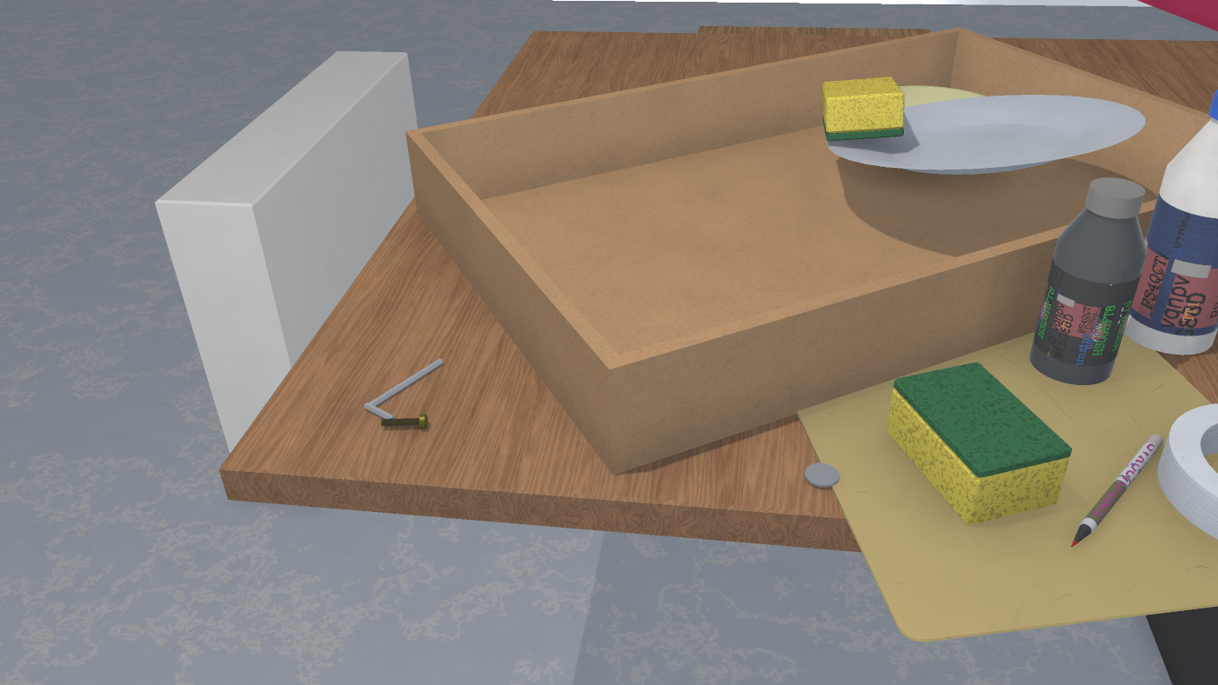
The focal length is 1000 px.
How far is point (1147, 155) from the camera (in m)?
0.882
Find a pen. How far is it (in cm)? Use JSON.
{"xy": [1117, 488], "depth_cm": 55.1}
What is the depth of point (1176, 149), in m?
0.855
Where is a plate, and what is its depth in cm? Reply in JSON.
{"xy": [996, 134], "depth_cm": 84.1}
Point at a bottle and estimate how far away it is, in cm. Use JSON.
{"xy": [1091, 286], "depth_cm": 60.7}
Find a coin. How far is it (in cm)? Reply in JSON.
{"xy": [821, 475], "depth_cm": 57.5}
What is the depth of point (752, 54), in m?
1.242
